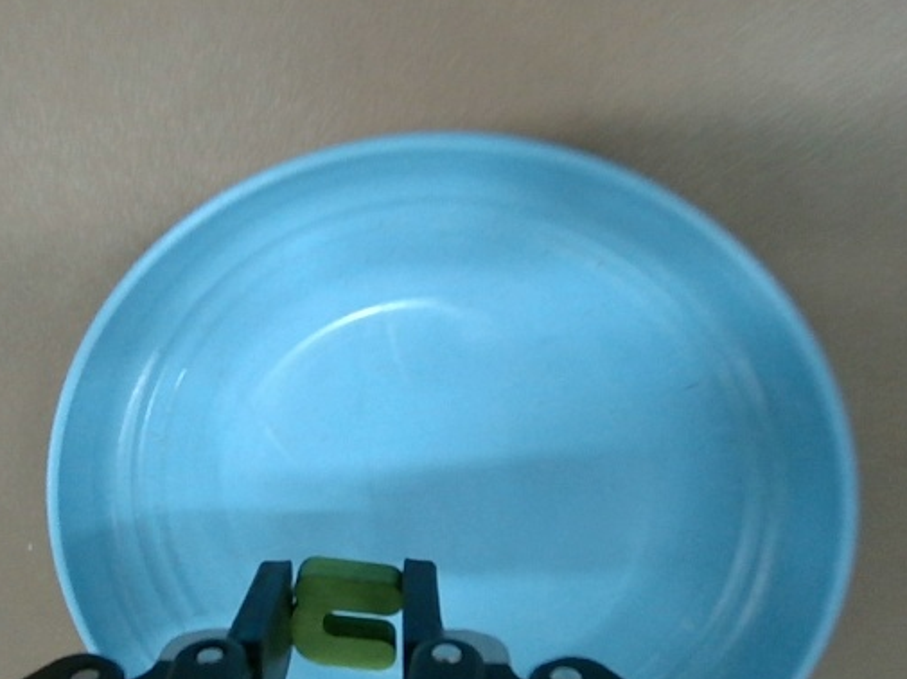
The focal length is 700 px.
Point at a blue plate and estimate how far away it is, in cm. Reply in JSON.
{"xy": [473, 352], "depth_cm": 18.3}
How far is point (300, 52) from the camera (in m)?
0.171
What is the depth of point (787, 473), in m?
0.171
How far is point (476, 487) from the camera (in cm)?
19.3
